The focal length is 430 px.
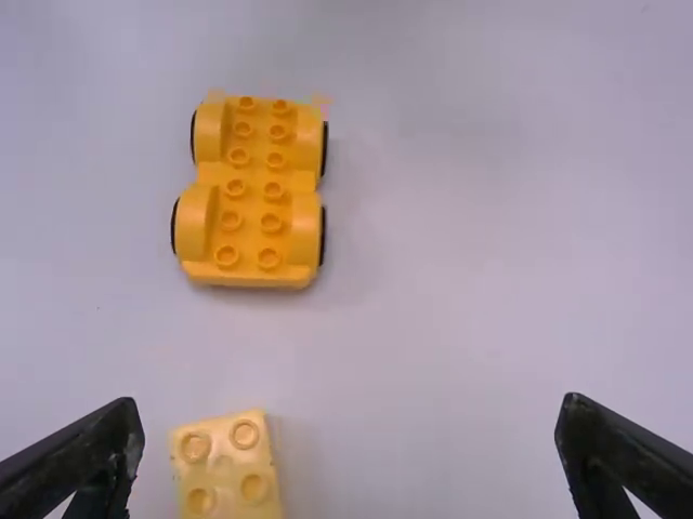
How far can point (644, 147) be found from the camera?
0.26 metres

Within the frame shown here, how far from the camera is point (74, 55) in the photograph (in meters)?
0.23

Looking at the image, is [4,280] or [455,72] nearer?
[4,280]

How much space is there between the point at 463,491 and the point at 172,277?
0.476ft

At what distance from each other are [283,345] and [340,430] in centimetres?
4.1

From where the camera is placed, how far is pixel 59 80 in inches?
8.54

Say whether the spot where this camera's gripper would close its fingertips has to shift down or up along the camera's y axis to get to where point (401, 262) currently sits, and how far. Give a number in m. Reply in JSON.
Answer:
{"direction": "up", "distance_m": 0.036}

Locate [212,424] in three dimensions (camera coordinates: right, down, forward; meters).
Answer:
(-0.044, 0.053, 0.139)

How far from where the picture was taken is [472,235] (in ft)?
0.69

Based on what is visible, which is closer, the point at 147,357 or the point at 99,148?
the point at 147,357

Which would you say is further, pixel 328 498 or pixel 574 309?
pixel 574 309

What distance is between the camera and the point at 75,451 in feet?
0.24

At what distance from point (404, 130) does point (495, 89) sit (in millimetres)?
72

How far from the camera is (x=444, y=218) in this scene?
0.697 feet

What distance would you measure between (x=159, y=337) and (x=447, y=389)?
4.69 inches

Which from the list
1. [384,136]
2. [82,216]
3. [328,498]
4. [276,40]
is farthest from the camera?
[276,40]

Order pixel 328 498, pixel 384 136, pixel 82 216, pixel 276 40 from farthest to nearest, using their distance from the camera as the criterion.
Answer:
pixel 276 40 → pixel 384 136 → pixel 82 216 → pixel 328 498

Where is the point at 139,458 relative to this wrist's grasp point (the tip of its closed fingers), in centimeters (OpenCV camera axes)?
(-4.8, 0.9, 0.0)

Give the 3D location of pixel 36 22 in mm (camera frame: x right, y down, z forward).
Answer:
(-171, -133, 232)

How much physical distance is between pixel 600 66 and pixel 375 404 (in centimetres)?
27.2

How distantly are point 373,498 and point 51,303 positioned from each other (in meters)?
0.15

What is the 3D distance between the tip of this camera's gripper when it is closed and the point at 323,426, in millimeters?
75

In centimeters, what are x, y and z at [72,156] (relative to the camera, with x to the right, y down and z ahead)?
(-13.1, -5.1, 19.9)

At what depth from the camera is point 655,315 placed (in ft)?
0.67

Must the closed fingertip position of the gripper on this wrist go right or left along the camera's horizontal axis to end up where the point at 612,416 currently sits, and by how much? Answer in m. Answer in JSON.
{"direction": "right", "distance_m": 0.049}

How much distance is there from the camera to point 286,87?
9.30 inches

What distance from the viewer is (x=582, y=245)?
0.711ft
